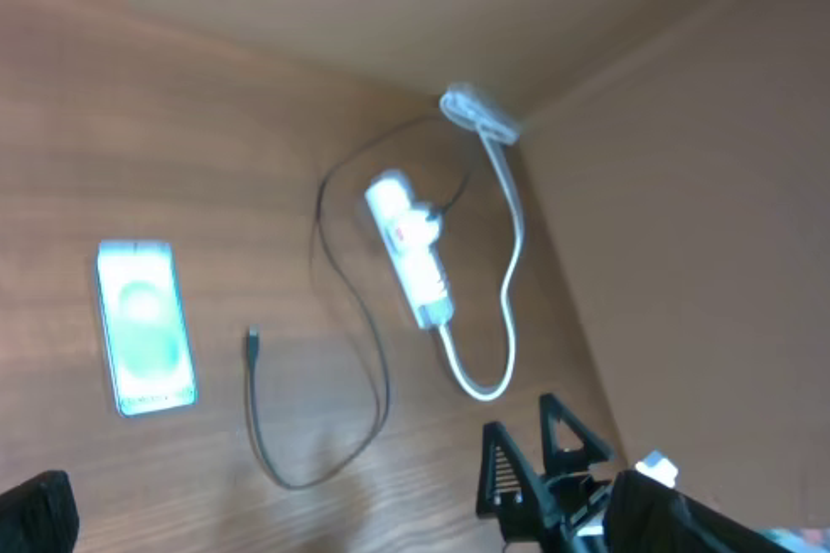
Along its longest axis, the phone measures 15.7 centimeters.
The width of the phone is 7.1 centimeters.
The estimated depth of the phone from the camera is 48.3 centimeters.
